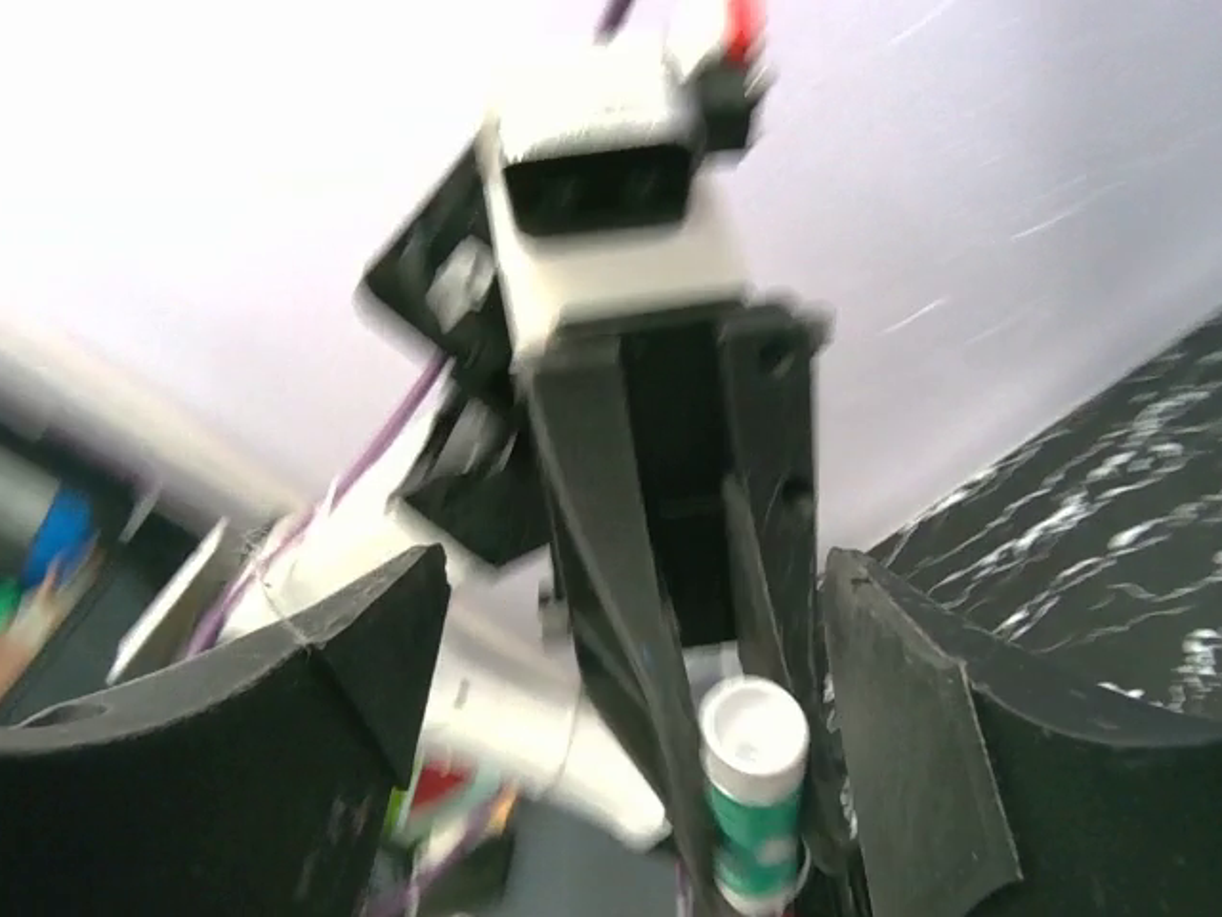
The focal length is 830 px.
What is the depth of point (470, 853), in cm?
94.5
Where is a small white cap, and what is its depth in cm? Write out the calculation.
Pixel: (755, 725)
Edges: (754, 677), (754, 803)
Span in the image = 803 − 677 = 126 px
Actual span ≈ 2.3 cm
Distance from the camera = focal length × actual span ÷ span in the image = 830 × 2.3 ÷ 126 = 15.2 cm
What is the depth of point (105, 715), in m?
0.076
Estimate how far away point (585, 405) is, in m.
0.188
